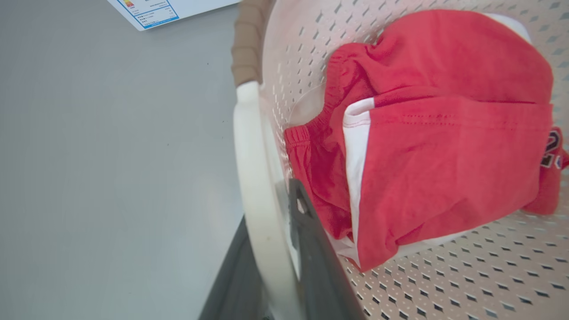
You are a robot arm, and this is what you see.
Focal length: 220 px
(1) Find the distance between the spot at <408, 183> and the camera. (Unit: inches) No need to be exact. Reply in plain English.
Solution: Seen from the camera, the spot at <408, 183> lies at a depth of 6 in.
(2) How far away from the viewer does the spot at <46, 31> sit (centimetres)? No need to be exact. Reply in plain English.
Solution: From the lens, the spot at <46, 31> is about 35 cm away.
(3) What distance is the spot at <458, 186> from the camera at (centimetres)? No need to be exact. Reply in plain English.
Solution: The distance from the camera to the spot at <458, 186> is 15 cm.
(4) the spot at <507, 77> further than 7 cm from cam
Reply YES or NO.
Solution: YES
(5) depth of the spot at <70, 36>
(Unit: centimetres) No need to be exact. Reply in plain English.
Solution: The range from the camera to the spot at <70, 36> is 34 cm.
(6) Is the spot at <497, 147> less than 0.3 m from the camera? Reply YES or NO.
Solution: YES
